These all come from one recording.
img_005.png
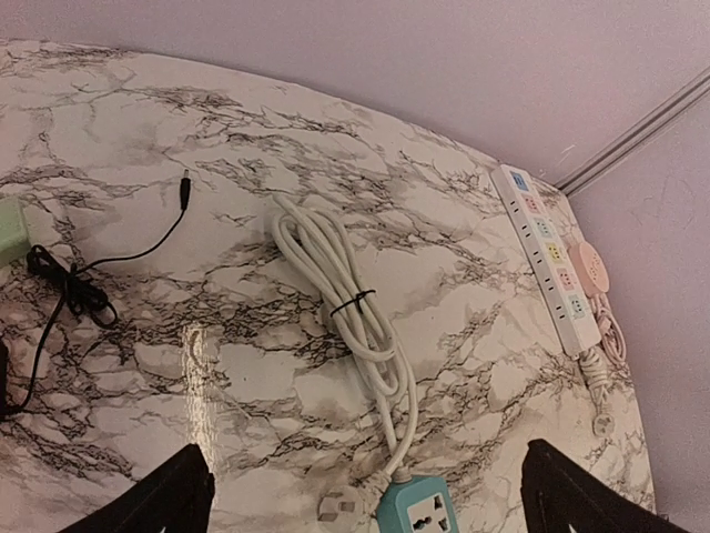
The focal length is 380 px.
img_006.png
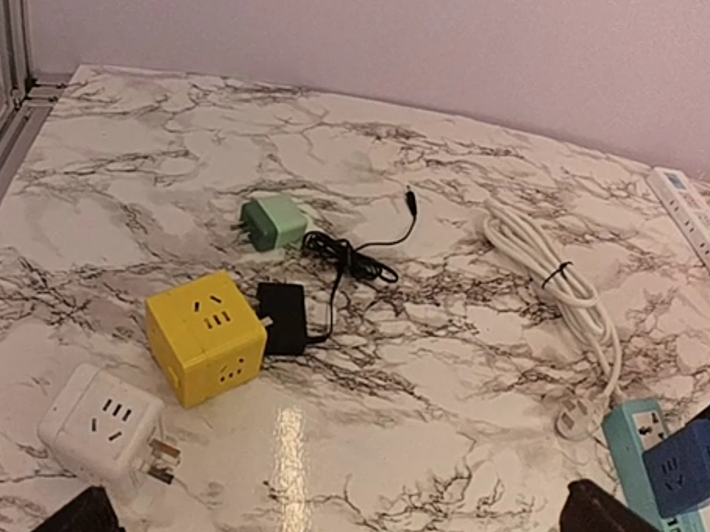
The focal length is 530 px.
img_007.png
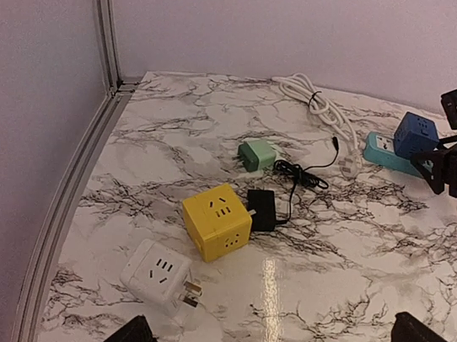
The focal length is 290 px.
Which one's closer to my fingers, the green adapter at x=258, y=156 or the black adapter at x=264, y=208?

The black adapter.

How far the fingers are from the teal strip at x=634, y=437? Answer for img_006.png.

Approximately 374 mm.

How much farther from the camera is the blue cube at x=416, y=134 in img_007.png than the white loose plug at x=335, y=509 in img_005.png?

186 mm.

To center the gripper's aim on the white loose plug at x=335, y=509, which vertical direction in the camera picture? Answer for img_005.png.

Down.

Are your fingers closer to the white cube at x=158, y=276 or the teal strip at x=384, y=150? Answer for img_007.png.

The white cube.

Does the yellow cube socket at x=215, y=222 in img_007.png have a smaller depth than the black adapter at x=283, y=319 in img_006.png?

Yes.

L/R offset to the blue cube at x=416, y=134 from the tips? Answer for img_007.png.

236 mm right.

